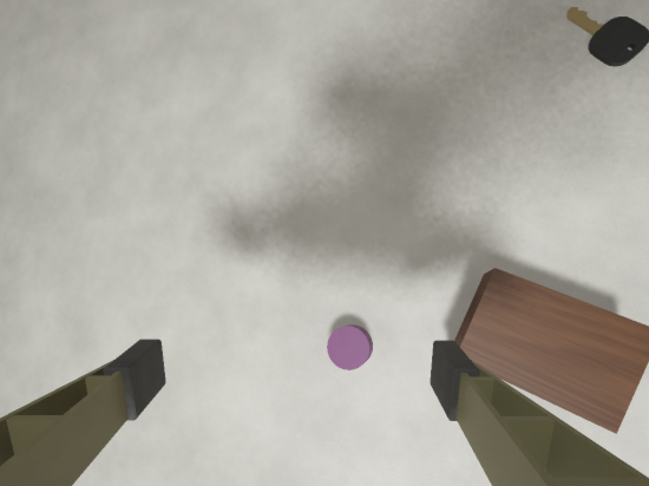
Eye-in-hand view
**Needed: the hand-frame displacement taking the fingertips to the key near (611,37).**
Travel 18.1 cm right, 14.9 cm up and 11.7 cm forward.

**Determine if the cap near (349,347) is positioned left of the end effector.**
no

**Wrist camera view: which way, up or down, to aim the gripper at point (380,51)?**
Shift up.

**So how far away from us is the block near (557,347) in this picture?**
Estimated at 16.3 cm.

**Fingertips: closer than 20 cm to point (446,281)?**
yes

